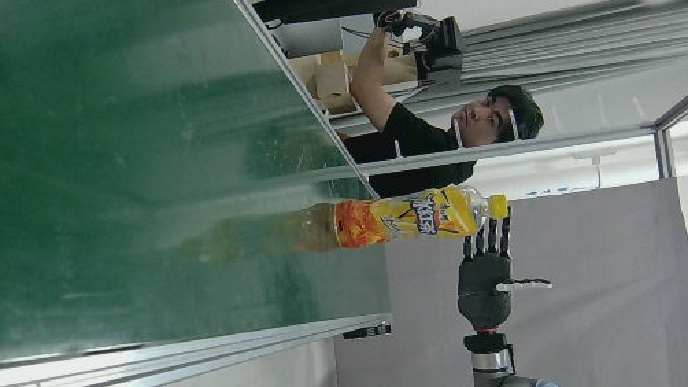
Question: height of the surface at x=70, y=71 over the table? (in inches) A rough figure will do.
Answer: 0

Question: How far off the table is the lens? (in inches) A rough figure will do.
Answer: 5

